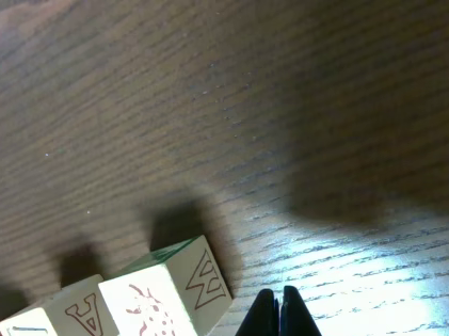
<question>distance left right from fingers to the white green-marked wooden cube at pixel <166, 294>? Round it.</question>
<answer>3 centimetres left.</answer>
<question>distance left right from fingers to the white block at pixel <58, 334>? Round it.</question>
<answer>8 centimetres left.</answer>
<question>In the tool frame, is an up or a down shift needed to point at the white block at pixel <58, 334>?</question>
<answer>Down.</answer>
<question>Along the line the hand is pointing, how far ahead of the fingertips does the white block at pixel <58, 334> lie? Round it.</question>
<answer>Approx. 2 centimetres.</answer>
